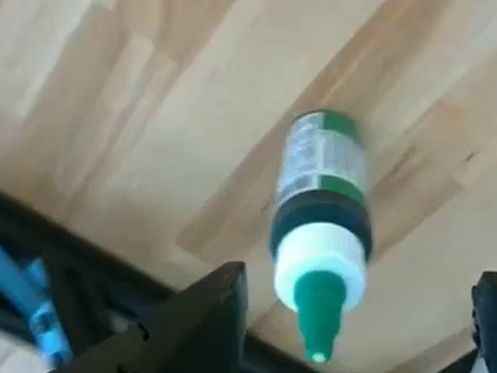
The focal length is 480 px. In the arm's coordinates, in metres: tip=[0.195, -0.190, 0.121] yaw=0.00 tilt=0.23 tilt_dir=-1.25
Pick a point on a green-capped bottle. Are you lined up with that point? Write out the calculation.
Green-capped bottle: pixel (319, 228)
Going straight down, the gripper lands at: (323, 94)
Offset right in the image ≈ -0.008 m
Offset up in the image ≈ -0.015 m
Image right, in the arm's axes = (cos(yaw), sin(yaw)) = (cos(0.00), sin(0.00)) = (1.000, 0.000)
Image up, in the arm's axes = (-sin(yaw), cos(yaw)) = (0.000, 1.000)
Move = offset right × image right + offset up × image up = -0.008 × (1.000, 0.000) + (-0.015) × (0.000, 1.000) = (-0.008, -0.015) m
New position = tip + move = (0.195, -0.190) + (-0.008, -0.015) = (0.187, -0.205) m
Distance to move = √((-0.008)² + (-0.015)²) = 0.017 m
Lined up (within 0.02 m)? 0.017 < 0.02, so yes
